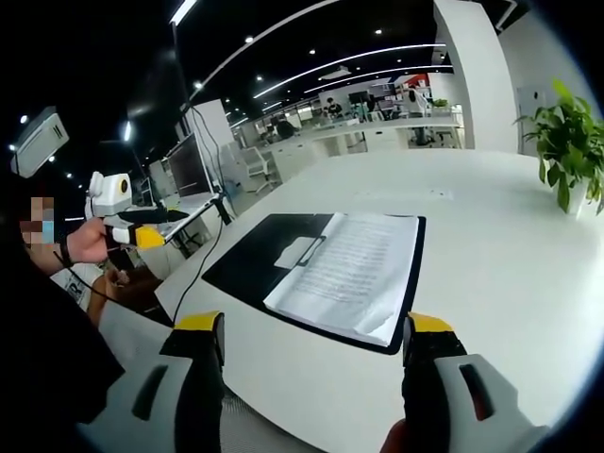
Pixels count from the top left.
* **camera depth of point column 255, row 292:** 368 mm
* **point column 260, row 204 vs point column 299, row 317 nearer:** point column 299, row 317
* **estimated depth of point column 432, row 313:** 218 mm
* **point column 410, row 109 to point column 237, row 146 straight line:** 3822 mm
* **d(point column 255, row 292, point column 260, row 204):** 512 mm
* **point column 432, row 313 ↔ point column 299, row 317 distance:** 194 mm
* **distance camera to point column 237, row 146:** 3535 mm
